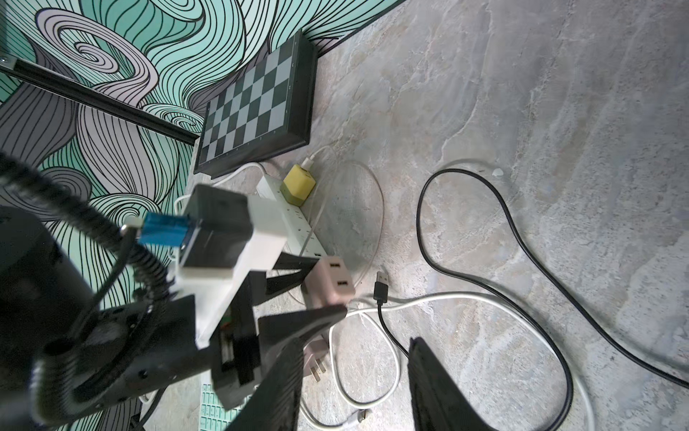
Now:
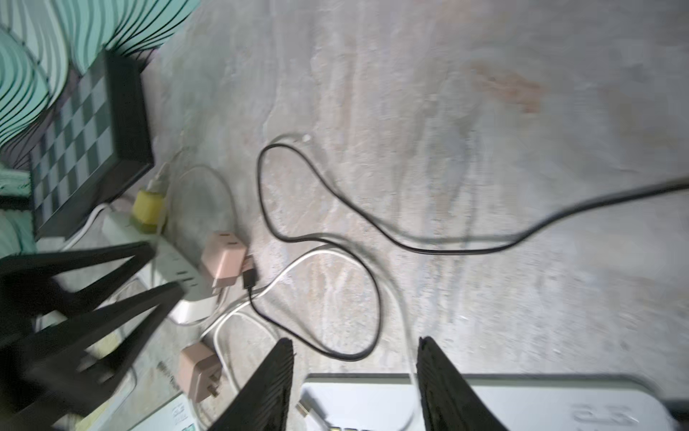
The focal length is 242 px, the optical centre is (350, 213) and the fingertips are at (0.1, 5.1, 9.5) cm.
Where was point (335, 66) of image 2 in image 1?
[566, 105]
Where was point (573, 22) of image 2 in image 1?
out of view
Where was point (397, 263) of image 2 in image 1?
[597, 361]
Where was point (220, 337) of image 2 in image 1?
[331, 325]
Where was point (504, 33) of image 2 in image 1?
out of view
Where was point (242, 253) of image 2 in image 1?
[378, 257]
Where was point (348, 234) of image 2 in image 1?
[528, 297]
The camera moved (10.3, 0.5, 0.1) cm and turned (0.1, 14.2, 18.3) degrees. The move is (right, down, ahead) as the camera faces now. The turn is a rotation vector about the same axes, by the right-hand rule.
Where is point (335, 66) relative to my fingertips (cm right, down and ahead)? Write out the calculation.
Same point in image 1: (566, 105)
Lens distortion: small
Corrected for the turn = (566, 105) rotated by (-0.1, -14.2, -18.3) degrees = (441, 76)
Disparity in x = 441 - 335 = 106 px
Pixels from centre = 441 - 350 = 91 px
Depth = (focal length * move right - pixels from centre * move ahead) / disparity = (242 * 10.3 - 91 * 0.1) / 106 = (2492.6 - 9.1) / 106 = 2483.5 / 106 = 23.4 cm
Right of the camera: about -1.5 cm
Down from the camera: about -13.2 cm
Offset = (right, down, depth) - fingertips = (-1.5, -13.2, 23.4) - (0.1, 5.1, 9.5) = (-1.6, -18.3, 13.9) cm
Between the fingers? no
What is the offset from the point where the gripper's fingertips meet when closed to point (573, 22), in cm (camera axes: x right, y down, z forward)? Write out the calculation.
Same point in image 1: out of view, so can't triangulate
Depth by eye: about 15.6 cm
Right of the camera: about 14.4 cm
Down from the camera: about -11.5 cm
Offset = (right, down, depth) - fingertips = (14.4, -11.5, 15.6) - (0.1, 5.1, 9.5) = (14.3, -16.6, 6.1) cm
Between the fingers? no
